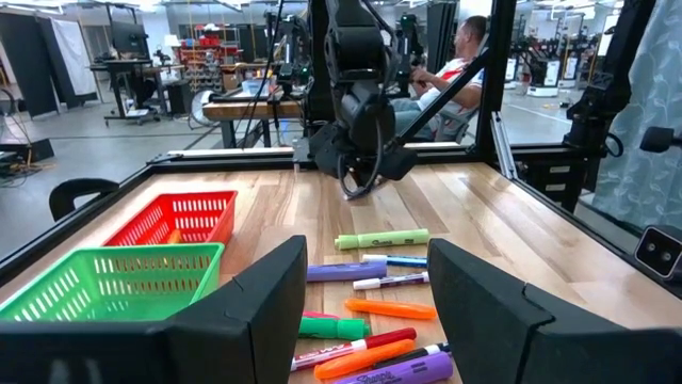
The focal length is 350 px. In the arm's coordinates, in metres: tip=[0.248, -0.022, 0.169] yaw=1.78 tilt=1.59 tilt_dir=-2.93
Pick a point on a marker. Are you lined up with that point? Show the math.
Marker: at (306, 361)
Spot straight below the gripper: below the image
Error right in the image ≈ -0.045 m
Error up in the image ≈ 0.125 m
Image right, in the arm's axes = (cos(yaw), sin(yaw)) = (cos(1.78), sin(1.78)) = (-0.208, 0.978)
Image up, in the arm's axes = (-sin(yaw), cos(yaw)) = (-0.978, -0.208)
Move = error right × image right + error up × image up = -0.045 × (-0.208, 0.978) + 0.125 × (-0.978, -0.208) = (-0.113, -0.070) m
Goal = tip + move = (0.248, -0.022) + (-0.113, -0.070) = (0.135, -0.092) m
Length of the move = √((-0.113)² + (-0.070)²) = 0.133 m
Lined up (within 0.02 m)? 0.133 ≥ 0.02, so no
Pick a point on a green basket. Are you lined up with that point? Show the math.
Green basket: at (112, 283)
Spot straight below the gripper: below the image
Error right in the image ≈ -0.255 m
Error up in the image ≈ 0.209 m
Image right, in the arm's axes = (cos(yaw), sin(yaw)) = (cos(1.78), sin(1.78)) = (-0.208, 0.978)
Image up, in the arm's axes = (-sin(yaw), cos(yaw)) = (-0.978, -0.208)
Move = error right × image right + error up × image up = -0.255 × (-0.208, 0.978) + 0.209 × (-0.978, -0.208) = (-0.151, -0.293) m
Goal = tip + move = (0.248, -0.022) + (-0.151, -0.293) = (0.097, -0.315) m
Length of the move = √((-0.151)² + (-0.293)²) = 0.330 m
Lined up (within 0.02 m)? 0.330 ≥ 0.02, so no
